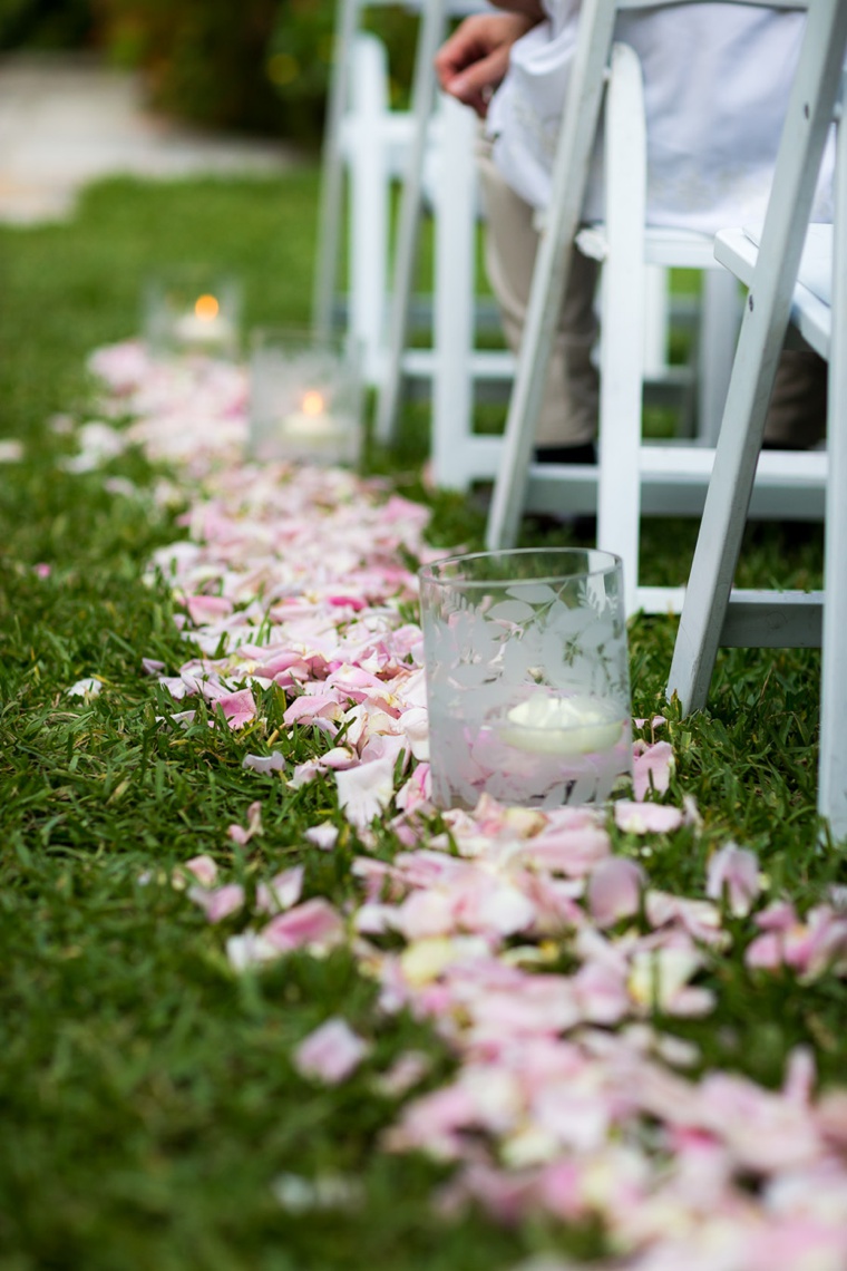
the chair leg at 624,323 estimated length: 0.44 m
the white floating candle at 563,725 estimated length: 0.07 m
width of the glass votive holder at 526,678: 0.12 m
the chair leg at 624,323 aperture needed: 0.03 m
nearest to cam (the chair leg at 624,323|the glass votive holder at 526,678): the glass votive holder
